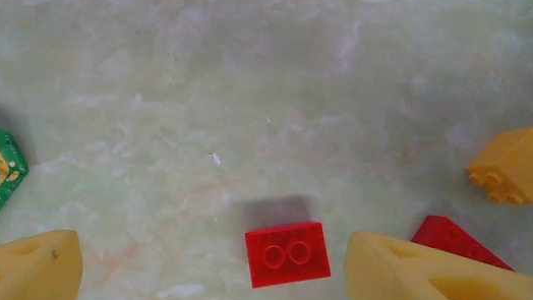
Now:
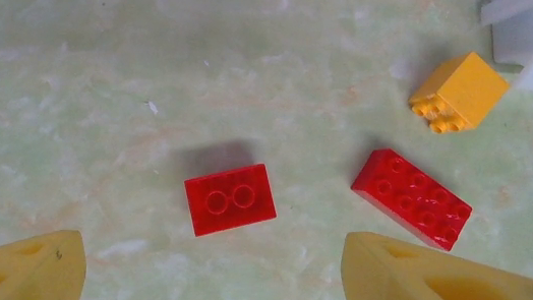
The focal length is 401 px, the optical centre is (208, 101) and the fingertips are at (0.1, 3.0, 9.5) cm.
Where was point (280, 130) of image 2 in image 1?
[336, 189]
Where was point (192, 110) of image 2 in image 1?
[253, 163]
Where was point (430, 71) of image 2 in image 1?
[489, 140]
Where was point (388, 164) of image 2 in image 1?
[442, 231]
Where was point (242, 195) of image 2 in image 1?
[298, 252]
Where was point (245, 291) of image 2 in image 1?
out of view
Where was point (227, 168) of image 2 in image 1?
[284, 223]
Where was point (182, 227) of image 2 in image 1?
[238, 276]
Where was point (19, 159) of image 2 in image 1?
[92, 198]
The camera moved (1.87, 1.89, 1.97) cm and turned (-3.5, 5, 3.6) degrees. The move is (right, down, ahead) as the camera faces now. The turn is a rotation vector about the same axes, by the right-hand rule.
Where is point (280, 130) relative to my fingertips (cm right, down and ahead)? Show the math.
In image 1: (336, 189)
Lens distortion: small
Corrected for the turn = (336, 189) rotated by (3.5, -5, -3.6) degrees = (302, 155)
Parallax in y = 155 - 130 = 25 px
Pixels from centre = 155 - 101 = 54 px
Depth = (focal length × move down - pixels from centre × move ahead) / parallax = (401 × 1.89 - 54 × 1.97) / 25 = (757.89 - 106.38) / 25 = 651.51 / 25 = 26.1 cm
Right of the camera = (x - centre x) × depth / focal length = (280 - 208) × 26.1 / 401 = 4.7 cm
Down from the camera = (y - centre y) × depth / focal length = (130 - 101) × 26.1 / 401 = 1.9 cm
Offset = (right, down, depth) - fingertips = (4.7, 1.9, 26.1) - (0.1, 3.0, 9.5) = (4.6, -1.1, 16.6) cm
Between the fingers? no
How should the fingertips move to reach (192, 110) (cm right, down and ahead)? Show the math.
In image 1: (253, 163)
Lens distortion: small
Corrected for the turn = (253, 163) rotated by (3.5, -5, -3.6) degrees = (221, 136)
Parallax in x = 221 - 192 = 29 px
Pixels from centre = 221 - 208 = 13 px
Depth = (focal length × move right - pixels from centre × move ahead) / parallax = (401 × 1.87 - 13 × 1.97) / 29 = (749.87 - 25.61) / 29 = 724.26 / 29 = 25.0 cm
Right of the camera = (x - centre x) × depth / focal length = (192 - 208) × 25.0 / 401 = -1.0 cm
Down from the camera = (y - centre y) × depth / focal length = (110 - 101) × 25.0 / 401 = 0.6 cm
Offset = (right, down, depth) - fingertips = (-1.0, 0.6, 25.0) - (0.1, 3.0, 9.5) = (-1.1, -2.4, 15.5) cm
Between the fingers? no
